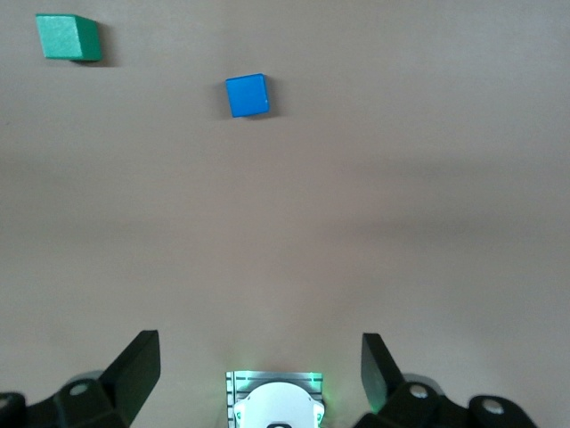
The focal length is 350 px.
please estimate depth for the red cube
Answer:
I don't see a red cube.
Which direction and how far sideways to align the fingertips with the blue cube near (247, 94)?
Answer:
left: 3.9 centimeters
